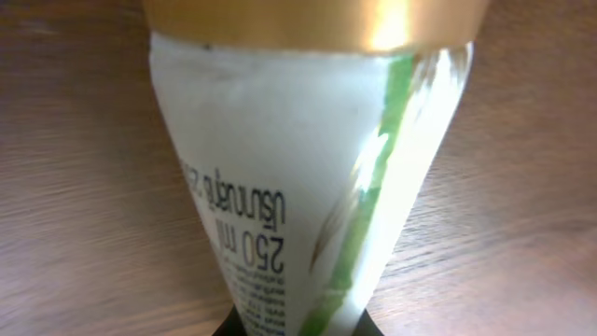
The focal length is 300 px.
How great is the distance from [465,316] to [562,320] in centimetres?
11.5

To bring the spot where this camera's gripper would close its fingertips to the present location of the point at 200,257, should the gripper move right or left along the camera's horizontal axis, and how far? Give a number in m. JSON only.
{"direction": "left", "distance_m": 0.047}

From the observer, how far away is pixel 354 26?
116 mm

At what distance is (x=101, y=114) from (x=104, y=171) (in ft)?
0.077

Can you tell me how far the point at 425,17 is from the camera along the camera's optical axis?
12.5cm

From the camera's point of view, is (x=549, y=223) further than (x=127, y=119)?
Yes

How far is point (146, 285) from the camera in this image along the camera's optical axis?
0.148m

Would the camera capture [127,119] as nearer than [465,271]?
Yes

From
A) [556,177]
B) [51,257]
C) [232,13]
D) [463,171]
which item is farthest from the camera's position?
[556,177]

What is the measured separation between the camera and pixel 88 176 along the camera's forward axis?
0.121 m

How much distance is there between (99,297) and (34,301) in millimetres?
26

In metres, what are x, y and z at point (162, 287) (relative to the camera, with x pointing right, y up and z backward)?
(-0.067, -0.061, -0.151)

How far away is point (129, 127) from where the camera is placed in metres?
0.117

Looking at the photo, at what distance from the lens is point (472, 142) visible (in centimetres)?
16.0

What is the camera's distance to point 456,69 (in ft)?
0.454

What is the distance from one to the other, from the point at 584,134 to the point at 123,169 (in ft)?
0.812

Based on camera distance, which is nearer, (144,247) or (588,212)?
(144,247)

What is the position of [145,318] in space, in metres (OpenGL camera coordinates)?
(-0.078, -0.079, -0.156)

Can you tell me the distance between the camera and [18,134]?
0.110 metres

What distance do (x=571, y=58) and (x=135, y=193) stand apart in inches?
8.68

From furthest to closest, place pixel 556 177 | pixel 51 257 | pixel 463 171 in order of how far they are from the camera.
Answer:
pixel 556 177, pixel 463 171, pixel 51 257

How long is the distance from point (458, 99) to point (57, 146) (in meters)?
0.175

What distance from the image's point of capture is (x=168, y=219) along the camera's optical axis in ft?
0.448

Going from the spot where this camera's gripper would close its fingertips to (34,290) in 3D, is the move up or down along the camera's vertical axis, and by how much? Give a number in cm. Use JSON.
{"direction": "down", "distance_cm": 2.1}

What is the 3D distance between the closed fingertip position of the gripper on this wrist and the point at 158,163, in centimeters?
7.4

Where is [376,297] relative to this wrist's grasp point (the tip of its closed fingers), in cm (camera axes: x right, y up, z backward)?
(5.1, -4.8, -9.6)

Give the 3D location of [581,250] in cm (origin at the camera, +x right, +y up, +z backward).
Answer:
(21.4, -6.3, -22.5)
